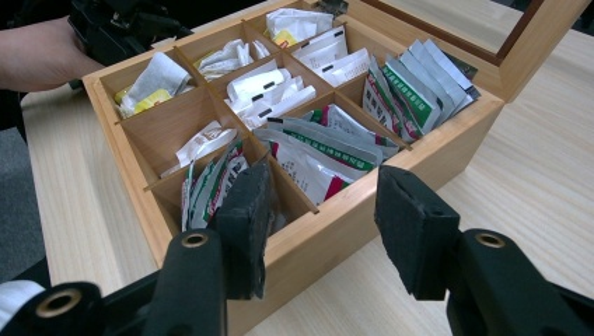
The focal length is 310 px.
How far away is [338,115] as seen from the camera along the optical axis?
8.18 inches

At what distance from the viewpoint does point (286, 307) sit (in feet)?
0.659

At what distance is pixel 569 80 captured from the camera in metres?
0.319

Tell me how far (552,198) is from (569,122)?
0.098 metres

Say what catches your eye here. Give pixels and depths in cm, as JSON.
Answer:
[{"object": "yellow tag", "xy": [152, 100], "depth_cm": 24.7}]

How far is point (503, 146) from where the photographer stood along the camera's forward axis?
0.271m

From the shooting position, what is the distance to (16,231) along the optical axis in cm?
96.7

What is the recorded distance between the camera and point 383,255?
0.218m

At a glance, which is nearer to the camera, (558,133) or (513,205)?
(513,205)

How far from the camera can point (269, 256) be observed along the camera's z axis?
0.479ft

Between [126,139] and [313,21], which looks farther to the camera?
[313,21]

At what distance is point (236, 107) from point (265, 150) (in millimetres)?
67

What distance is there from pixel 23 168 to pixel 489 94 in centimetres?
148.2

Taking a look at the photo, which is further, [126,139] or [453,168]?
[453,168]

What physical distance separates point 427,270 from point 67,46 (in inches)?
14.28

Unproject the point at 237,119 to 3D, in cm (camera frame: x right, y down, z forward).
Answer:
(-4.0, -3.2, 20.5)

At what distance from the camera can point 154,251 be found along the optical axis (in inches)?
5.97

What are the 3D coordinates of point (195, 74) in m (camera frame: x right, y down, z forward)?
(-0.082, -0.075, 0.246)
